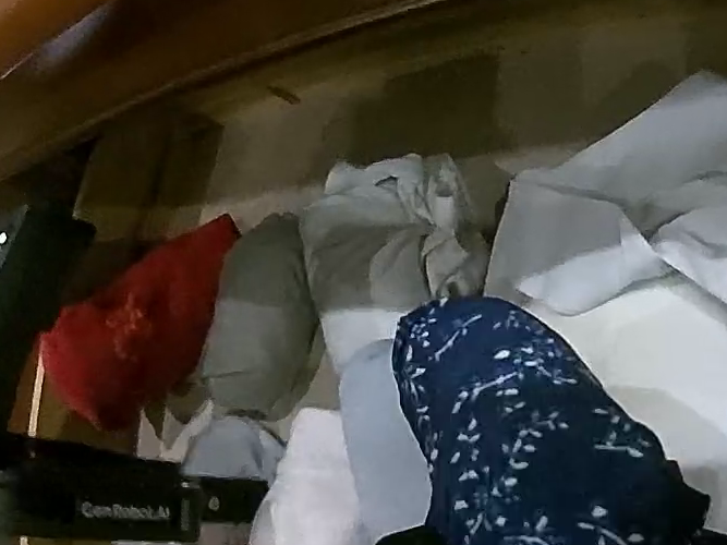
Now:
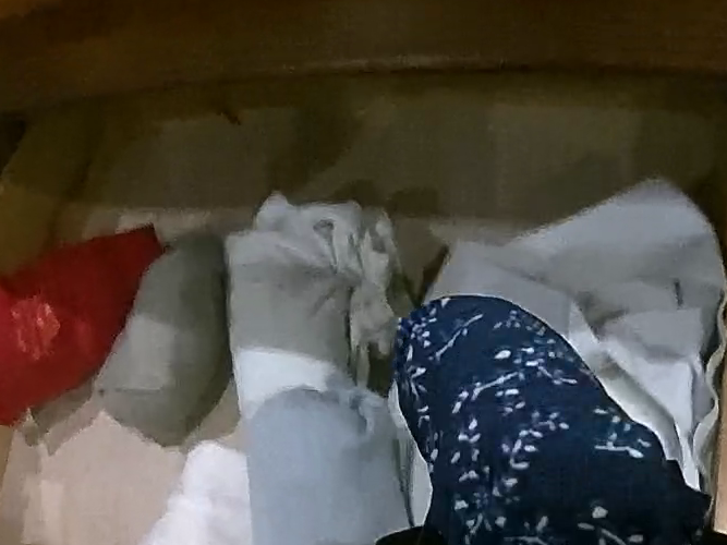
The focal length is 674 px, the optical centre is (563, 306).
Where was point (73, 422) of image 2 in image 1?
[183, 412]
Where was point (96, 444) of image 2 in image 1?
[208, 427]
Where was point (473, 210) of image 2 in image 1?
[538, 137]
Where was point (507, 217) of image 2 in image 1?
[570, 138]
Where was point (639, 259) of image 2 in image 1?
[694, 158]
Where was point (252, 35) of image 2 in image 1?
[257, 15]
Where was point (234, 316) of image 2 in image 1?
[315, 284]
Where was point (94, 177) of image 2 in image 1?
[168, 181]
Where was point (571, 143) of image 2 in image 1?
[621, 55]
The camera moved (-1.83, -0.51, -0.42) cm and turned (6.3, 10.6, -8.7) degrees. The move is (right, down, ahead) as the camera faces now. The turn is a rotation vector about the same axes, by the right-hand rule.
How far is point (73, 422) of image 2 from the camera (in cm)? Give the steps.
In image 1: (183, 412)
Lens distortion: too large to triangulate
Depth ~ 28.6 cm
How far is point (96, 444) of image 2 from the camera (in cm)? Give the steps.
In image 1: (208, 427)
Lens distortion: too large to triangulate
Depth ~ 28.0 cm
